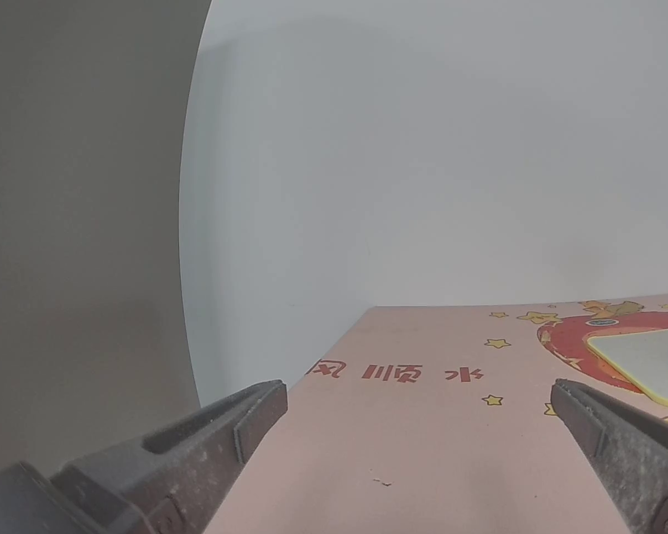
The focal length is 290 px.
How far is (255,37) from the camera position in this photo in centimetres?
71.1

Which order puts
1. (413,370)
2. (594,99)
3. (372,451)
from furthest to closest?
(594,99) > (413,370) > (372,451)

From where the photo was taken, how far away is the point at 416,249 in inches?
24.12

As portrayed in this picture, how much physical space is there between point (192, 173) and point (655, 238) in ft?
4.104

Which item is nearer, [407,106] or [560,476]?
[560,476]

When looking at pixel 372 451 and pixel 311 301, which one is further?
pixel 311 301

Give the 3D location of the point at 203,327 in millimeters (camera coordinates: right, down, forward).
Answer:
(-382, 173, 828)

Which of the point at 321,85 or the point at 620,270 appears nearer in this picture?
the point at 620,270

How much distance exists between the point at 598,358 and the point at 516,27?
769 millimetres

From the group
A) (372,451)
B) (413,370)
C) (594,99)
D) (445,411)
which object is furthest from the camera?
(594,99)

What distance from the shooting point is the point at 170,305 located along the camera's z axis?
55.7cm

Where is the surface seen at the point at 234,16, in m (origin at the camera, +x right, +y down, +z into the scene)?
(-0.370, -0.780, 0.735)

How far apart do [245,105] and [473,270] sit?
2.390ft

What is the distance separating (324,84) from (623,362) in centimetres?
80.8

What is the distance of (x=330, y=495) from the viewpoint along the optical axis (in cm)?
15.7

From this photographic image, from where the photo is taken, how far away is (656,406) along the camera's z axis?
0.440 ft

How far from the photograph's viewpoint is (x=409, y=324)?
497mm

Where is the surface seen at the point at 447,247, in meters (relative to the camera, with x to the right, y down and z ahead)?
(0.244, -0.041, 0.589)

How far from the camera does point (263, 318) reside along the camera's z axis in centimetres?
75.5

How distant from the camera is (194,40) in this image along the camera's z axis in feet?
1.706

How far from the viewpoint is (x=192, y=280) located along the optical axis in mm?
825

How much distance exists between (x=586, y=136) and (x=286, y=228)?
2.484 ft

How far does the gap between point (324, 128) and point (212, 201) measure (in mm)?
364
